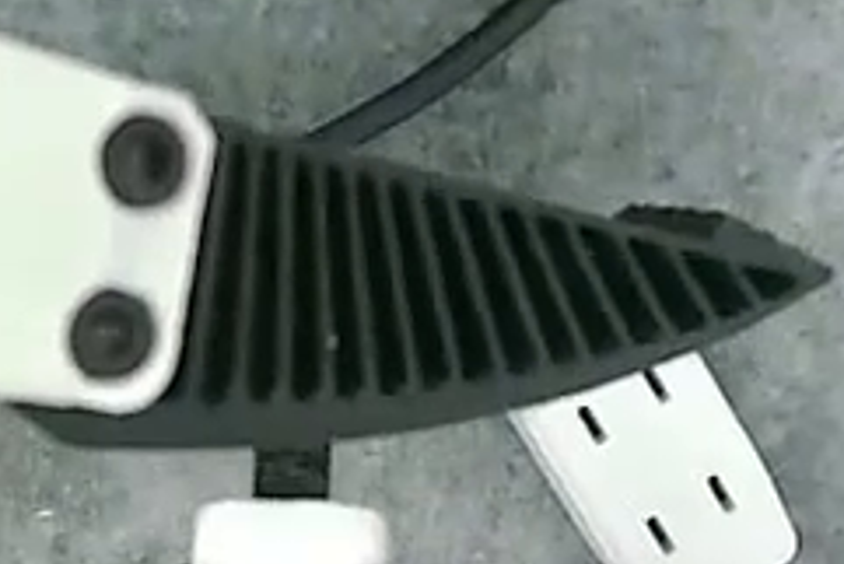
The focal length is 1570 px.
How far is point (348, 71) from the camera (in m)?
0.250
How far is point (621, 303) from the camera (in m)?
0.120
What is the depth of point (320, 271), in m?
0.106
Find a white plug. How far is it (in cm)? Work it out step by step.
Location: (656, 471)
Edge pixels: (592, 543), (751, 448)
Span in pixels = √((751 − 592)² + (543 − 448)²) = 185 px
Actual span ≈ 3.0 cm
Depth = focal length × actual span ÷ span in pixels = 1570 × 3.0 ÷ 185 = 25.5 cm
